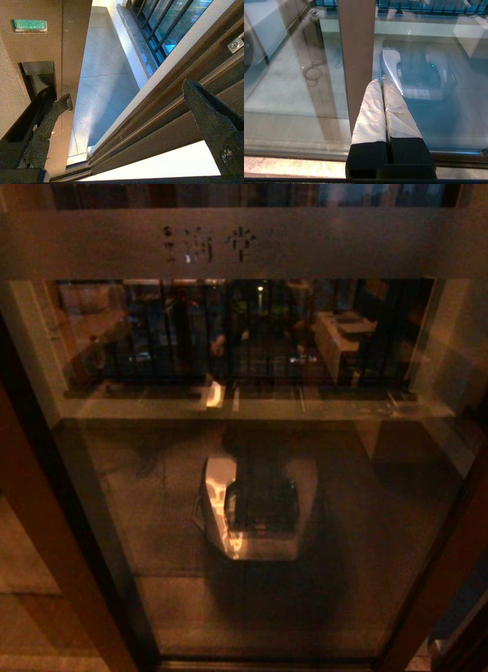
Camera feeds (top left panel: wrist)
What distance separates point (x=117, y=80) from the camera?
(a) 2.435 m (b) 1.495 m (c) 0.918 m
(b)
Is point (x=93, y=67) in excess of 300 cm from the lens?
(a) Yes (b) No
(b)
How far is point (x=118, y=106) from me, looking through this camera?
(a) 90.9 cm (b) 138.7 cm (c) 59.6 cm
(b)
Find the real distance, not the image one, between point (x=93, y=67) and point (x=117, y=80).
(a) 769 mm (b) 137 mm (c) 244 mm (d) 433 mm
(c)
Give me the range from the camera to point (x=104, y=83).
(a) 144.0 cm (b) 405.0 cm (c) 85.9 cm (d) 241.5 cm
(a)
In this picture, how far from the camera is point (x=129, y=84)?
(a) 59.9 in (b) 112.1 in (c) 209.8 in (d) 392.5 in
(a)
